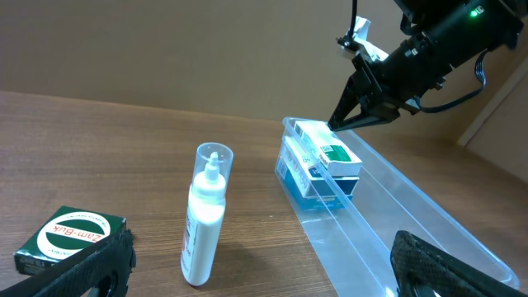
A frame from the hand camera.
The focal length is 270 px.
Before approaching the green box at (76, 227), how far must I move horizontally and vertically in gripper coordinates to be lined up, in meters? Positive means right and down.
-0.179, +0.106
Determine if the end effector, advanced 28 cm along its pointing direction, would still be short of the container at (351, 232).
Nope.
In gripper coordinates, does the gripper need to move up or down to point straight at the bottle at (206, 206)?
down
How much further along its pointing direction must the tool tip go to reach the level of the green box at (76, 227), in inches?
4.9
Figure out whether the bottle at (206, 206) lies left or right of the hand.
left
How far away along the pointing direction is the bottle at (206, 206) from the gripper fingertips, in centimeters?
10.2
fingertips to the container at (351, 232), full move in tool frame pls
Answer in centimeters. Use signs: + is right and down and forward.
+8.8, +12.3, +13.6
